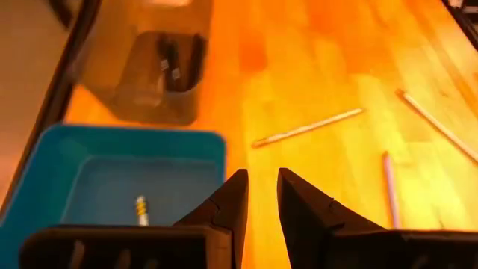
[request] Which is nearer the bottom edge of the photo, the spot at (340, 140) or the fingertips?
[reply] The fingertips
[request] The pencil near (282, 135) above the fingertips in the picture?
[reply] Yes
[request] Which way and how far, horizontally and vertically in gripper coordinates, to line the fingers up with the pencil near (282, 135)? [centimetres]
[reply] 4.7 centimeters to the right, 5.8 centimeters down
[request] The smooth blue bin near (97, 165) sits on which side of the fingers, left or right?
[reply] Left
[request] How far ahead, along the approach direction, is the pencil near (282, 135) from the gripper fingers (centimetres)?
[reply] 22.0 centimeters
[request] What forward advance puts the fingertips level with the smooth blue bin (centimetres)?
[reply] 16.4 centimeters
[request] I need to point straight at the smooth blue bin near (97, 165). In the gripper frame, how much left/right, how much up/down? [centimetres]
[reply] 18.5 centimeters to the left, 7.6 centimeters down
